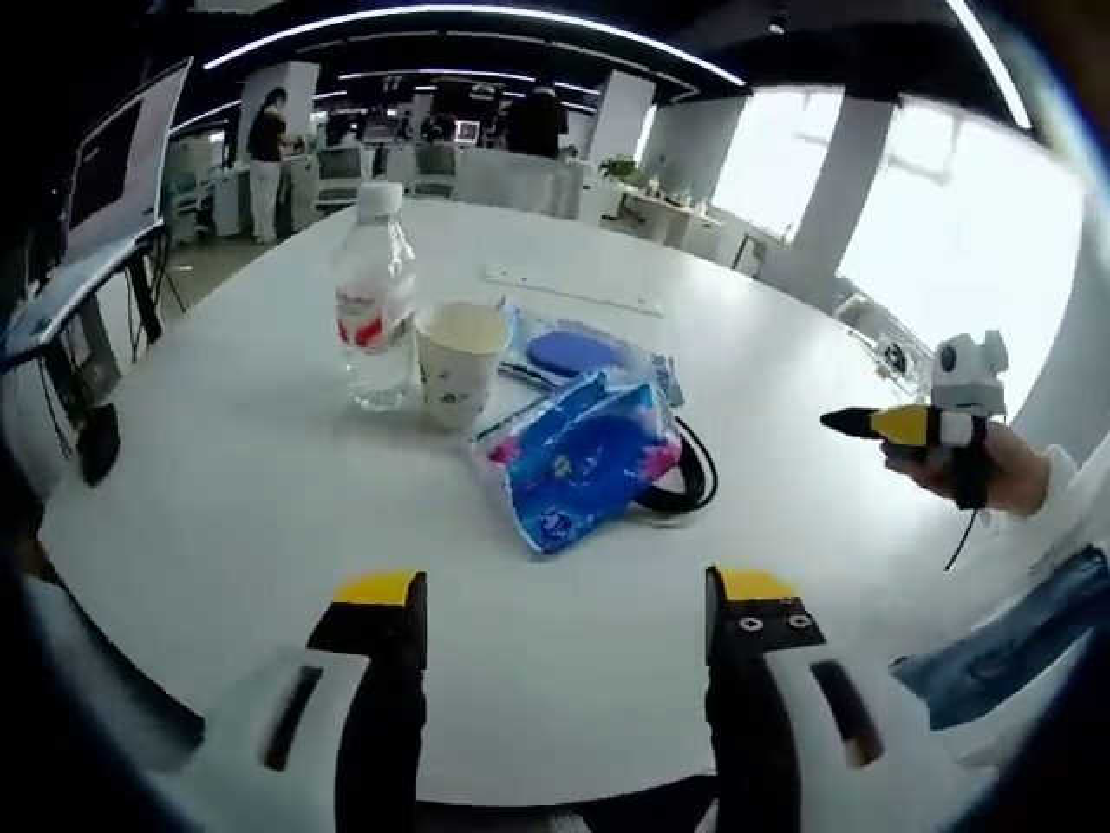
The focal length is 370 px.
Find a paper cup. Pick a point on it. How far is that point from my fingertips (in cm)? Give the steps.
Where the fingertips would meet: at (559, 554), depth ≈ 12.4 cm
Paper cup: at (460, 334), depth ≈ 26.6 cm
Forward = object depth - fingertip depth = 26.6 - 12.4 = 14.2 cm
Right of the fingertips ≈ -7.8 cm
Down from the fingertips ≈ -11.1 cm
Straight-line distance = √(forward² + right² + down²) = √(14.2² + (-7.8)² + (-11.1)²) = 19.6 cm
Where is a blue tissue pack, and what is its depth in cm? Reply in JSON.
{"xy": [568, 460], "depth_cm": 25.5}
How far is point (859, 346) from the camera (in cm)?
105.0
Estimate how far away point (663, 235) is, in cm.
334.4
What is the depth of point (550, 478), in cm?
24.7
